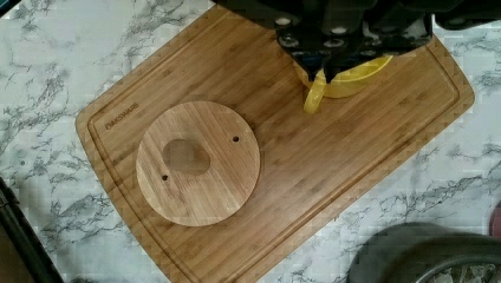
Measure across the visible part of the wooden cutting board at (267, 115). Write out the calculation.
Actual size: about 29.6 cm
Edge pixels: (193, 22), (343, 209)
Apparent size = sqrt((343 - 193)^2 + (209 - 22)^2) = 240 px
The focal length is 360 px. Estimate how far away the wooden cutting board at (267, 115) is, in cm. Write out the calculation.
Depth = focal length * actual size / apparent size = 360 * 29.6 / 240 = 44.4 cm
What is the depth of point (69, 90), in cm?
48.5
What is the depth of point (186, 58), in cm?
45.9
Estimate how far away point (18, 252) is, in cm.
36.5
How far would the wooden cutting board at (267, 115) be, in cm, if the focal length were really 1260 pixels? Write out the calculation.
Depth = focal length * actual size / apparent size = 1260 * 29.6 / 240 = 155.4 cm
